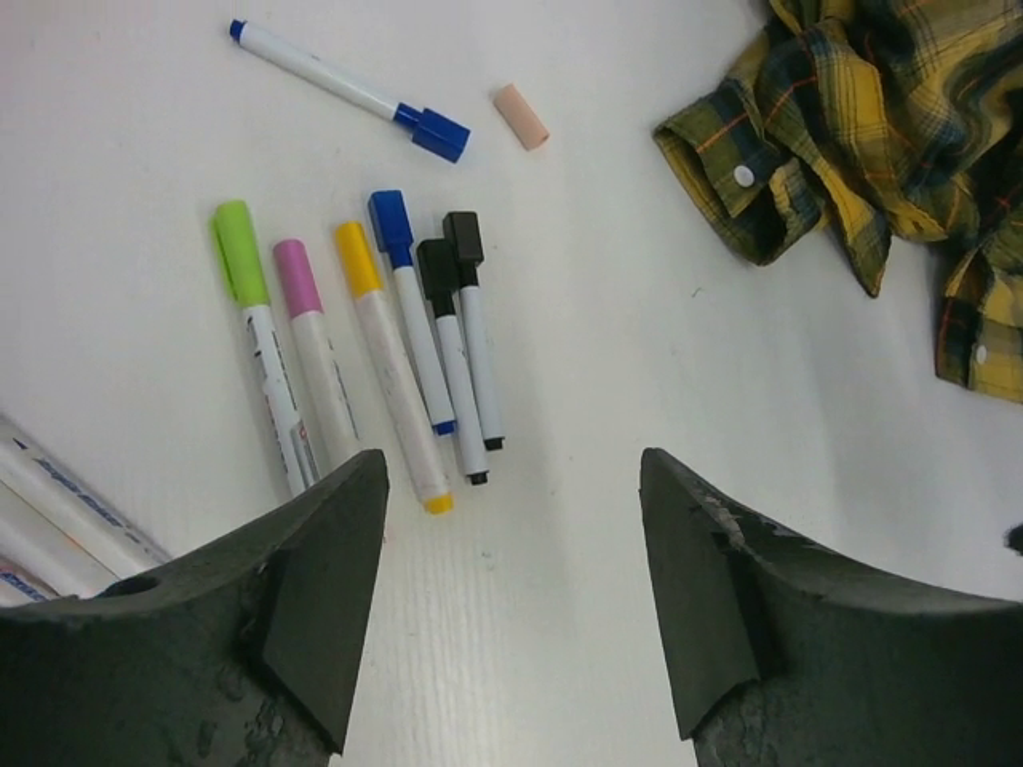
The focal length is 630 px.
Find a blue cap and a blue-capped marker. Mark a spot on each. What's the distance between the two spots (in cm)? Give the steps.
Blue cap: at (438, 135), depth ≈ 27.5 cm
Blue-capped marker: at (392, 227), depth ≈ 25.7 cm
Difference in the image plane ≈ 4.9 cm
Depth difference = 27.5 - 25.7 = 1.8 cm
Total distance = sqrt(difference in the image plane^2 + depth difference^2) = sqrt(4.9^2 + 1.8^2) = 5.2 cm
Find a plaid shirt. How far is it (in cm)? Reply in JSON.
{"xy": [868, 115], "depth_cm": 34.0}
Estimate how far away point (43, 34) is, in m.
0.226
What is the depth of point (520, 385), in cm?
27.7
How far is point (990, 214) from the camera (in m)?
0.403
